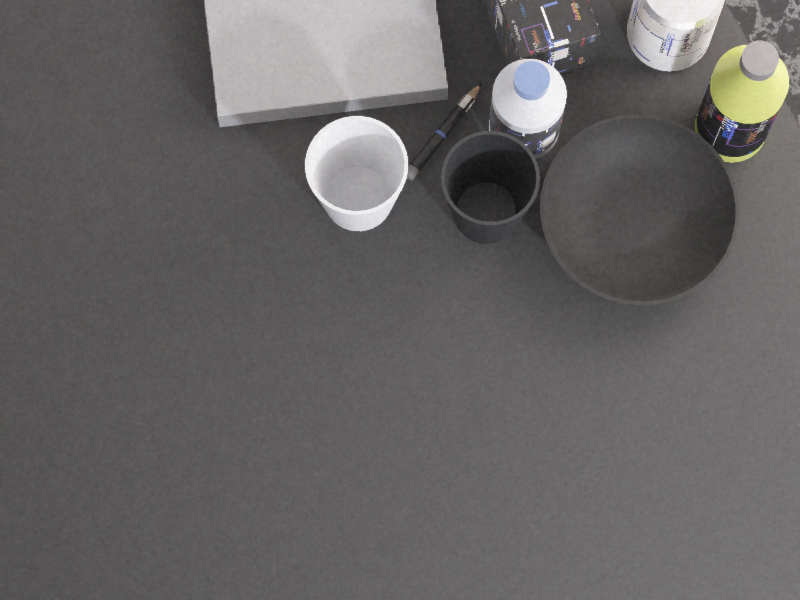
Judging from the image, how far is the surface at (504, 174) from the cup at (489, 184) (centimetres)?
About 3 cm.

Judging from the image, how far is the surface at (272, 92) from the bottle at (742, 100) (centimetres)?
About 41 cm.

Judging from the image, how far is the surface at (731, 3) from the surface at (376, 383) (centimetres)?
About 109 cm.

Judging from the image, how far is the surface at (221, 500) from the surface at (645, 302) (centimetres)?
About 39 cm.

Estimate how far from the lens the bottle at (742, 100) is. Use centimetres.
About 194 cm.

Could you estimate how far the surface at (645, 302) is from the camera (centimetres)?
About 199 cm.

Distance from camera: which is greater, the surface at (731, 3) or the surface at (221, 500)?
The surface at (731, 3).

